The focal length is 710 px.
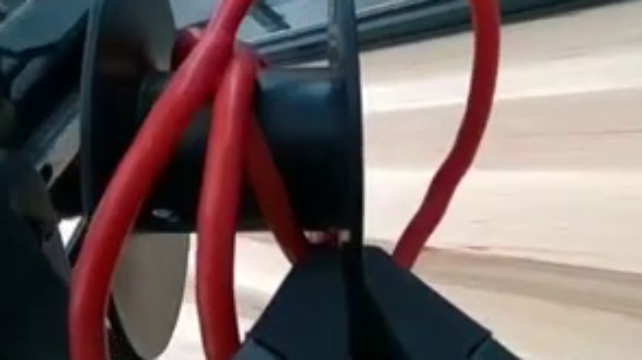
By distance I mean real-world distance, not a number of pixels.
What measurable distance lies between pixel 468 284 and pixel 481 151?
0.246 feet

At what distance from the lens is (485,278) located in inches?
12.95

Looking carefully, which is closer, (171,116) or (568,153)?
(171,116)

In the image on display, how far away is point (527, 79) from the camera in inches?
14.74

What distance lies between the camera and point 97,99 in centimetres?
10.4

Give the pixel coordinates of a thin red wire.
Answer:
(483,49)

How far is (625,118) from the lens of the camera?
1.041ft

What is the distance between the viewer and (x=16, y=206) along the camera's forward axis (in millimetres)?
119

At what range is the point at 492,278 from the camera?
1.069 ft

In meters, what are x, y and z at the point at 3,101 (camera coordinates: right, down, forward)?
(-0.065, -0.016, 0.141)

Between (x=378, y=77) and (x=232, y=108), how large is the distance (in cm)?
39.2

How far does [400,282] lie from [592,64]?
0.294 m

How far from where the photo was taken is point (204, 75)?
9.5cm

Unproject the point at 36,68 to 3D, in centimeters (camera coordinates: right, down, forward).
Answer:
(-5.9, -2.3, 14.1)

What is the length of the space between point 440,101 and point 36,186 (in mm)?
321

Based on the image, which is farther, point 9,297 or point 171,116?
point 9,297

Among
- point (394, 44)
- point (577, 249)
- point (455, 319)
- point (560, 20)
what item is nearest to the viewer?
point (455, 319)

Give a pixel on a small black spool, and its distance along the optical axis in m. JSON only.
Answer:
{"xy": [289, 136], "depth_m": 0.108}

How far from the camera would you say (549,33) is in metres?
0.379
